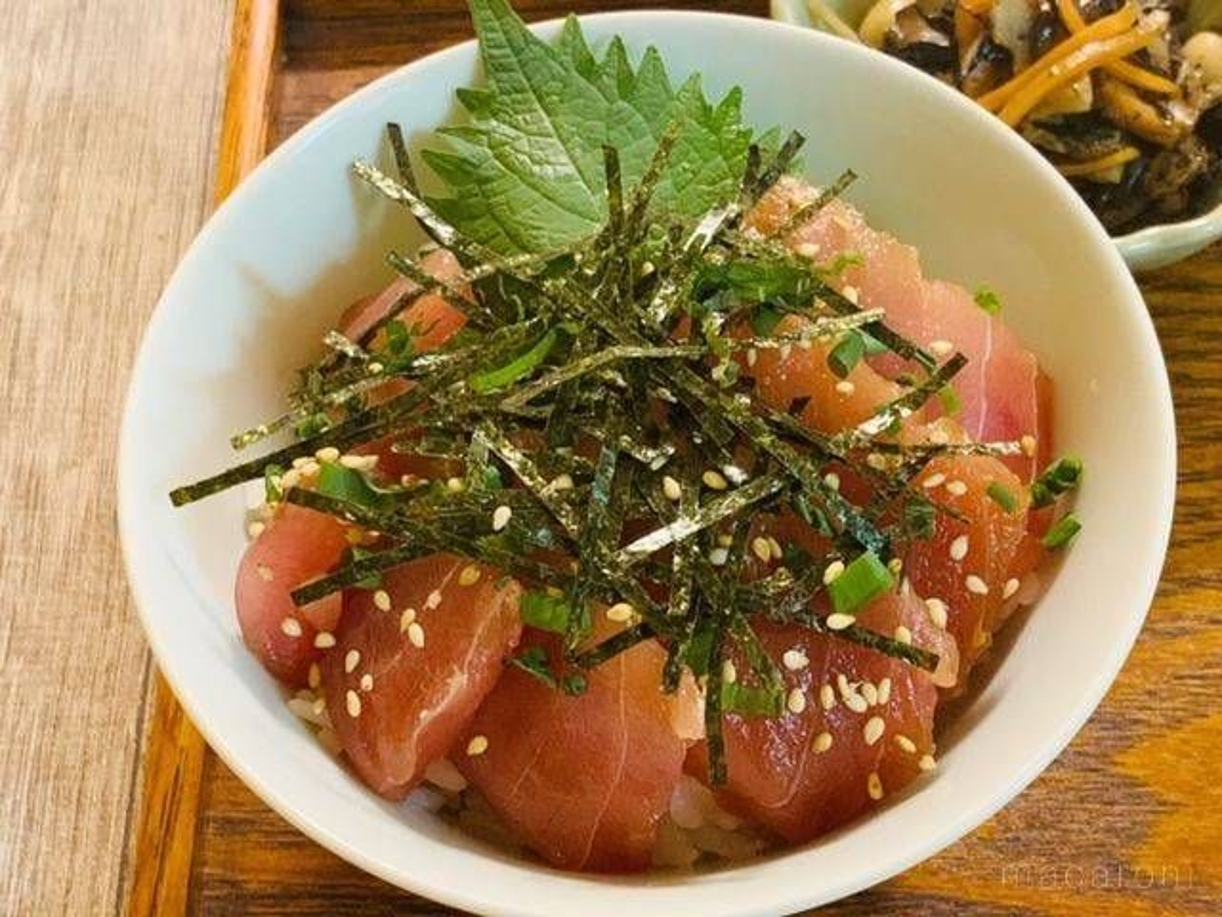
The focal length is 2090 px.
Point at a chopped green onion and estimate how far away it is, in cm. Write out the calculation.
Pixel: (516, 365)
Endpoints: (472, 390), (558, 339)
Apparent span = √((558 − 472)² + (390 − 339)²) = 100 px
Real span ≈ 1.4 cm
Depth = focal length × real span ÷ apparent span = 2090 × 1.4 ÷ 100 = 29.3 cm
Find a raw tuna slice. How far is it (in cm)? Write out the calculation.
Pixel: (833, 726)
Endpoints: (747, 816), (930, 625)
Apparent span = √((930 − 747)² + (816 − 625)²) = 265 px
Real span ≈ 3.7 cm
Depth = focal length × real span ÷ apparent span = 2090 × 3.7 ÷ 265 = 29.2 cm
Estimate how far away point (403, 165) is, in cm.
33.2
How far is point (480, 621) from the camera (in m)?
0.286
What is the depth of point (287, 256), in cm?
32.9
